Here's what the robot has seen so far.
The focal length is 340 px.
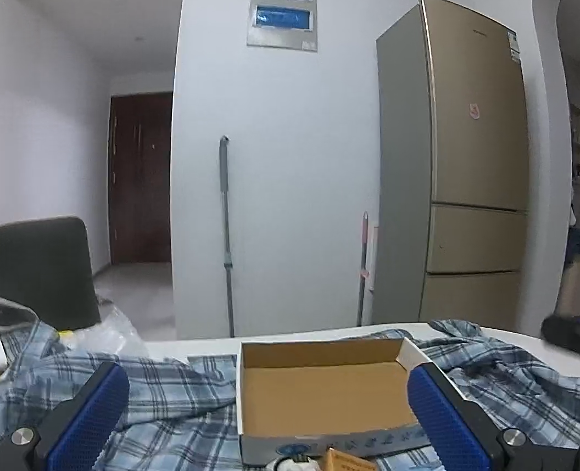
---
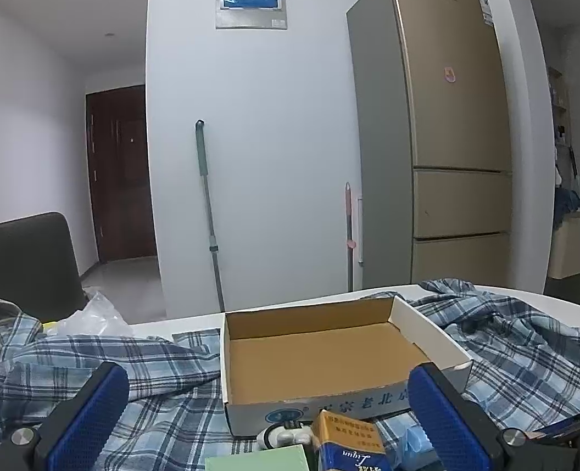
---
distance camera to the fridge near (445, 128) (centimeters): 108.4
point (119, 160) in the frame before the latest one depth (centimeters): 370.2
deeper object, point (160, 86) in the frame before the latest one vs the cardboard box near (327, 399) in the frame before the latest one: point (160, 86) in the frame before the latest one
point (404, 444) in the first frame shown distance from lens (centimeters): 27.2
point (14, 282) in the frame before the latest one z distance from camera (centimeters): 74.9
